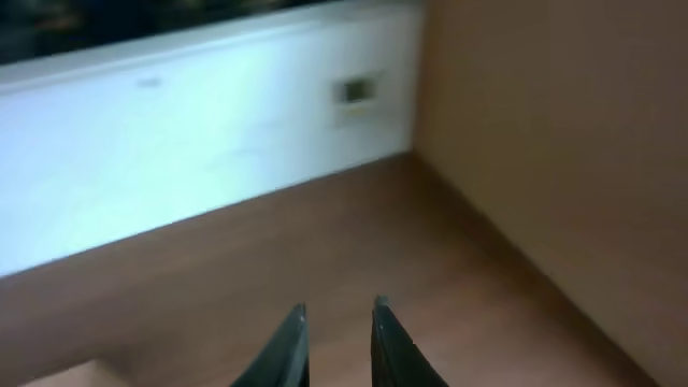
- Report the depth value at point (111, 189). Answer in a sentence.
- The estimated depth of point (111, 189) from the camera is 28.9in.
- How far off is point (431, 353) from whoever took this picture? Answer in a sentence.
- The camera sees point (431, 353) at a depth of 22.3in.
- How do point (343, 147) and point (600, 343) compare, which is closer to the camera? Answer in a sentence.
- Of point (343, 147) and point (600, 343), the lower depth value goes to point (600, 343).
- How far off is point (482, 337) from whoever took this picture? Answer in a sentence.
- From the lens, point (482, 337) is about 22.8in away.
- What's the distance to point (335, 304) from the camera position? Answer in a sentence.
- Relative to the camera, point (335, 304) sits at a depth of 25.4in.
- Report the depth value at point (118, 192). Answer in a sentence.
- From the lens, point (118, 192) is about 29.3in away.
- How far is point (118, 192) away from point (600, 343)? Answer in a sentence.
- From point (118, 192) to point (600, 343) it is 37.3in.
- what's the real distance point (431, 353) to point (343, 147)
Answer in a sentence.
- The straight-line distance between point (431, 353) and point (343, 147) is 20.7in.
